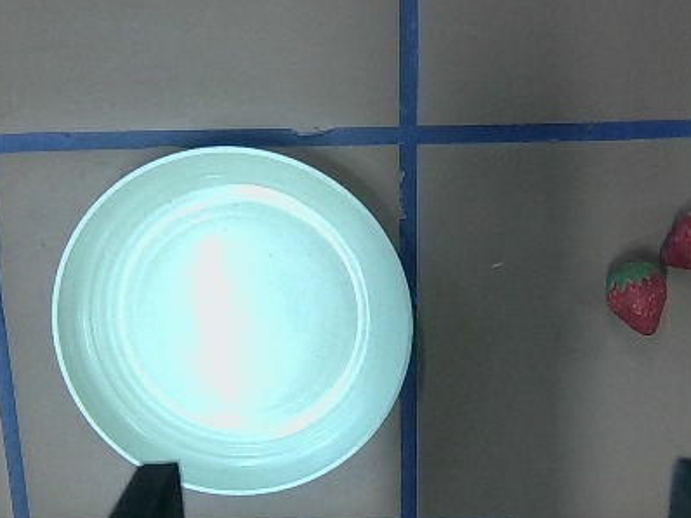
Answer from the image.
* **true distance the spot at pixel x=492, y=435 to the spot at pixel x=127, y=461:** 222 millimeters
* **the spot at pixel x=238, y=120 to the spot at pixel x=96, y=75 dist:** 80 millimeters
* **depth reading for the spot at pixel x=653, y=325:** 440 millimeters
* **depth of the spot at pixel x=238, y=120:** 449 millimeters
* **depth of the spot at pixel x=127, y=461:** 494 millimeters
* **the spot at pixel x=653, y=325 distance from the spot at pixel x=139, y=371:** 291 millimeters
